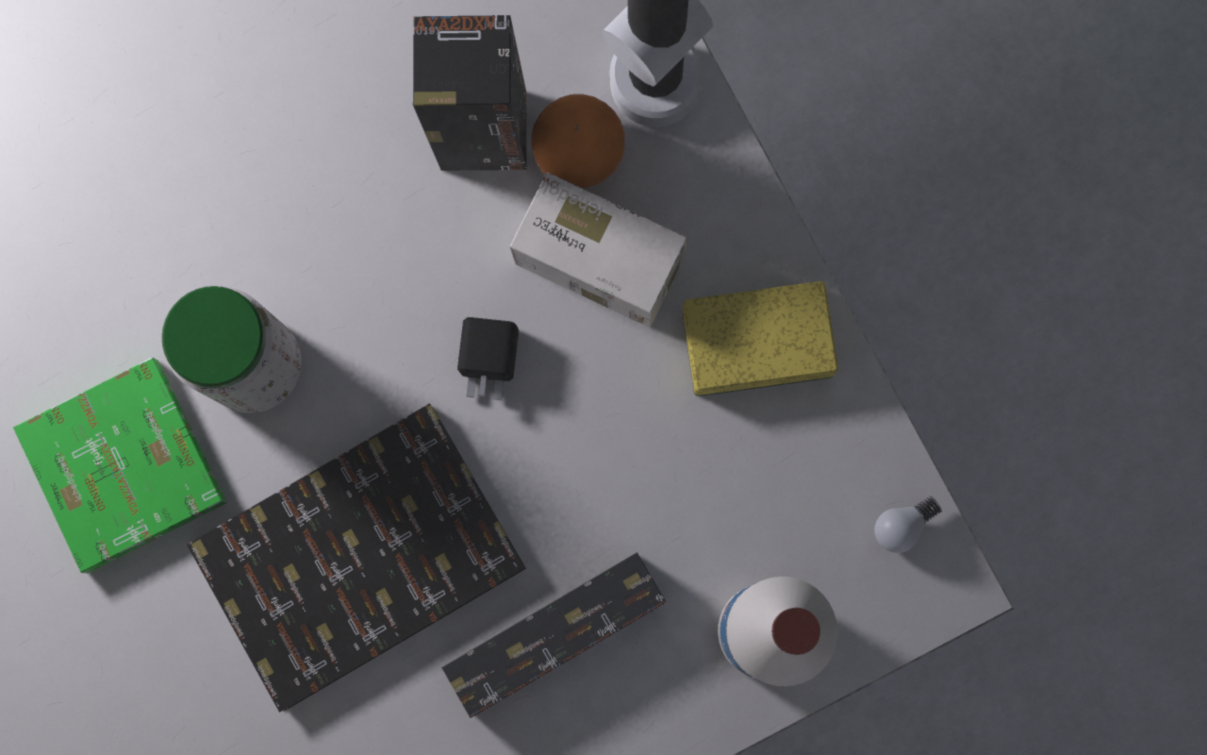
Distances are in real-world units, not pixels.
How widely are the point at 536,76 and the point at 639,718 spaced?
532mm

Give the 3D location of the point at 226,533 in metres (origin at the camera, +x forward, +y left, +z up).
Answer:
(1.489, 0.300, -0.124)

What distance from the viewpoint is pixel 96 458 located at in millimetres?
1496

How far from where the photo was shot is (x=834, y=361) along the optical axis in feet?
4.86

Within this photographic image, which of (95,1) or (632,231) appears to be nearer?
(632,231)

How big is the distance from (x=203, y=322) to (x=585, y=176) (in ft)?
1.06

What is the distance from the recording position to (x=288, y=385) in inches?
58.80

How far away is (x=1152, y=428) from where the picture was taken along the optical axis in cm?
215.6

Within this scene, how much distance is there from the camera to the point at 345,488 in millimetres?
1492

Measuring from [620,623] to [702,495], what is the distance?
12.8cm

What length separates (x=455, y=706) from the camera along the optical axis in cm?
148.5

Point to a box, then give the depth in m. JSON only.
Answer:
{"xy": [598, 249], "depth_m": 1.458}

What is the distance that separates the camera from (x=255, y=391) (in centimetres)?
142.7

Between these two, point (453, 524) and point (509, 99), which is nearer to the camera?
point (509, 99)

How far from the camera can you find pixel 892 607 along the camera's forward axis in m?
1.49

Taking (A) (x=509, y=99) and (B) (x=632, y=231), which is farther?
(B) (x=632, y=231)

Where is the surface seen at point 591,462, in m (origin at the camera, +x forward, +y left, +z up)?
(1.509, 0.010, -0.069)

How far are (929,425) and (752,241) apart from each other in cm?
70.1
